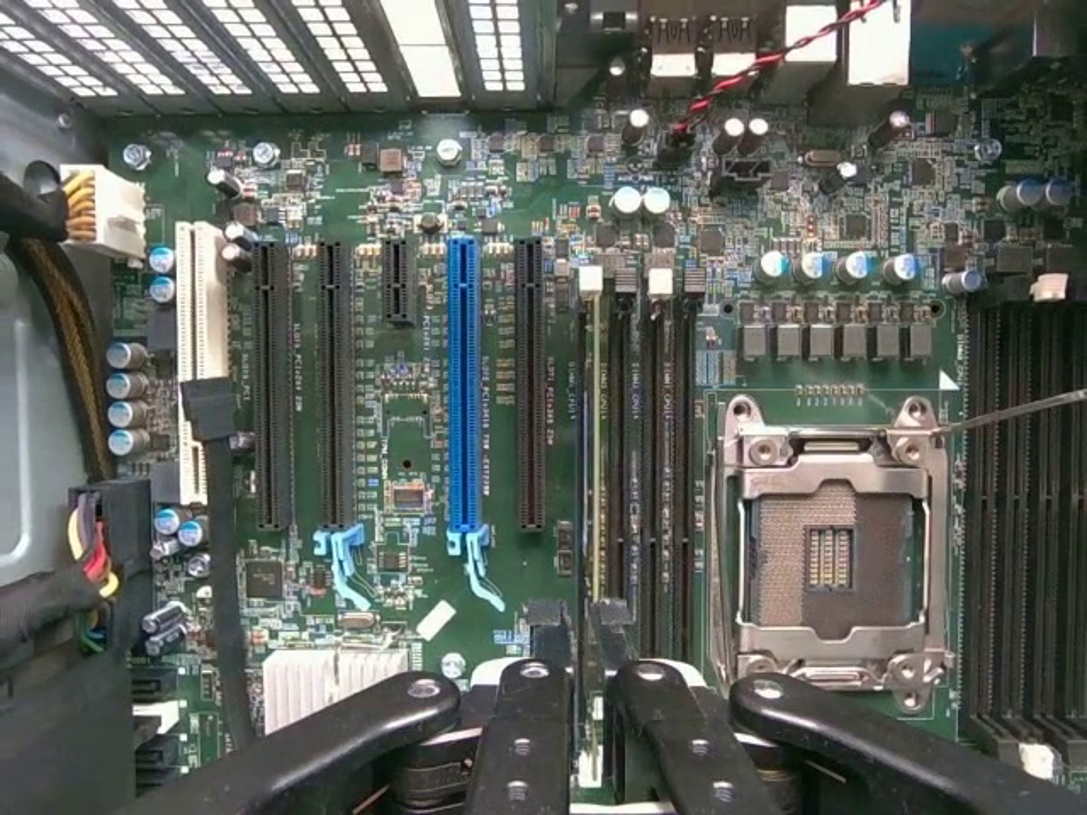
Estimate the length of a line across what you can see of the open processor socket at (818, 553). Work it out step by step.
True size ≈ 7.7 cm
Edges: (714, 553), (947, 555)
Apparent size = √((947 - 714)² + (555 - 553)²) = 233 px
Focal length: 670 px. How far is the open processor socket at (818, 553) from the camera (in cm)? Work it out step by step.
Distance = focal length · true size / apparent size = 670 · 7.7 / 233 = 22.1 cm
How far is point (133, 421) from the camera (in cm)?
21.3
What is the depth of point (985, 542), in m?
0.214
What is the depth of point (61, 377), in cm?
20.6
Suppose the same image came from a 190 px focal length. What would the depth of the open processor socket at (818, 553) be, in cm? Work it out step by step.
Distance = focal length · true size / apparent size = 190 · 7.7 / 233 = 6.3 cm
